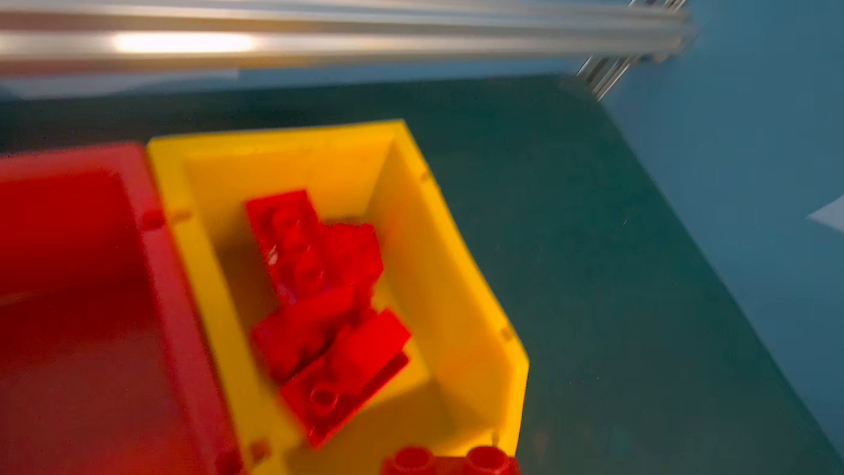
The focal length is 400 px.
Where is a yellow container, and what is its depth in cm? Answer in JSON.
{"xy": [448, 405], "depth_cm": 23.1}
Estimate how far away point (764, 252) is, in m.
0.407
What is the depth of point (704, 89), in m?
0.421
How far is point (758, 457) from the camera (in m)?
0.331
